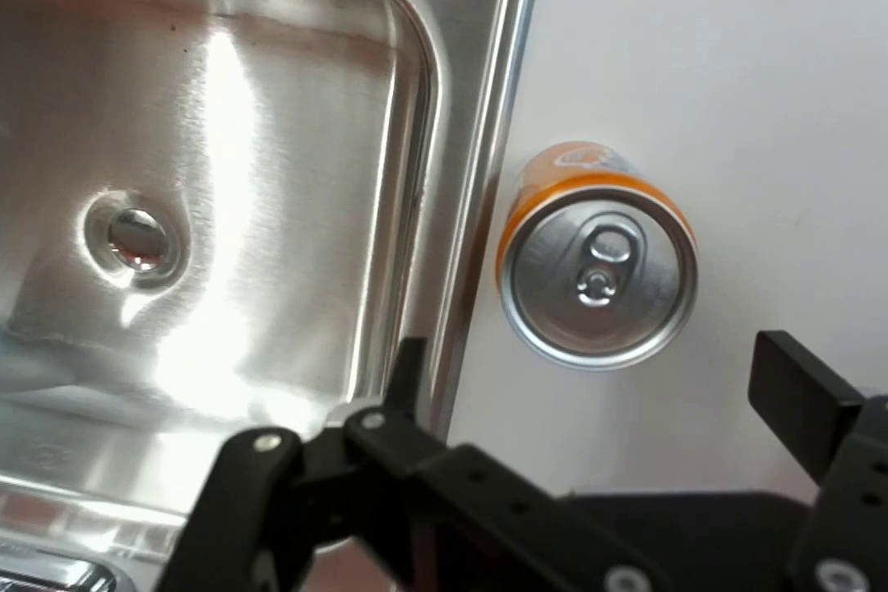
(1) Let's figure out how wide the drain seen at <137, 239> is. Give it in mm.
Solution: 43
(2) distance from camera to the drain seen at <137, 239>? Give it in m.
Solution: 0.418
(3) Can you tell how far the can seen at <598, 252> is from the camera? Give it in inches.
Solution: 6.9
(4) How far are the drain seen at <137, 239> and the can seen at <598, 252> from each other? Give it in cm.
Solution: 36.5
